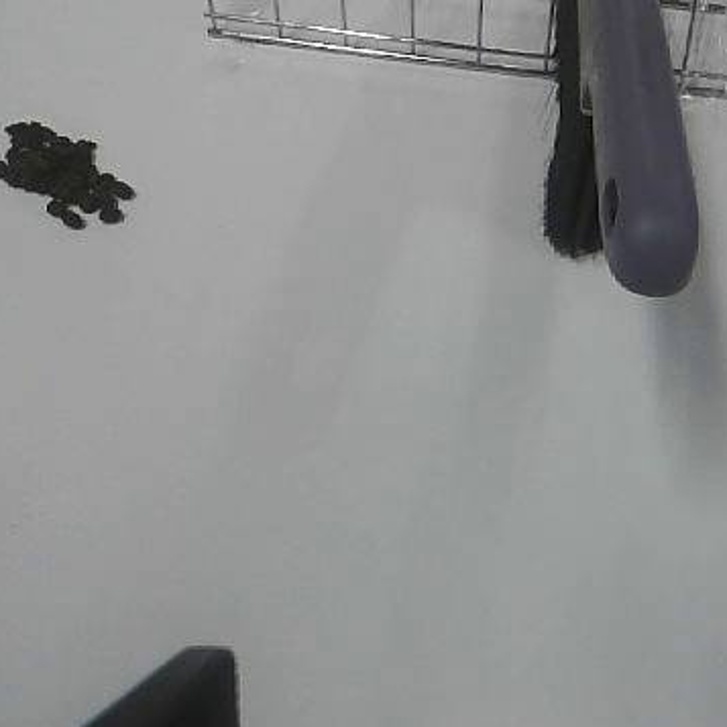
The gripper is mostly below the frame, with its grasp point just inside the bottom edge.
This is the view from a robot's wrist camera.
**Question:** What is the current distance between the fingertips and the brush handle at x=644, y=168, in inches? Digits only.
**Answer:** 8.7

